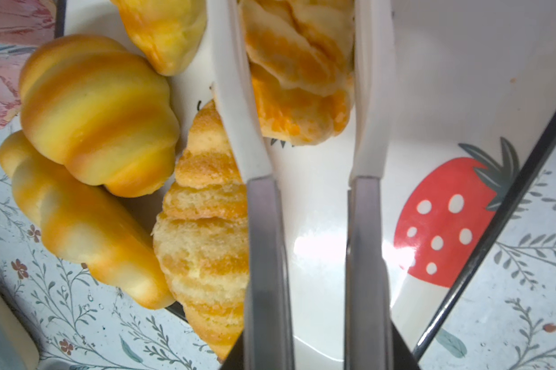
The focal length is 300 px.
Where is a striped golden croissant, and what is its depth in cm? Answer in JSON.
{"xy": [200, 228], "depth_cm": 14.3}
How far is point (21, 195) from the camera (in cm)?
16.3
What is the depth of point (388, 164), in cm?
15.7
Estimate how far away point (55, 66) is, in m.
0.140
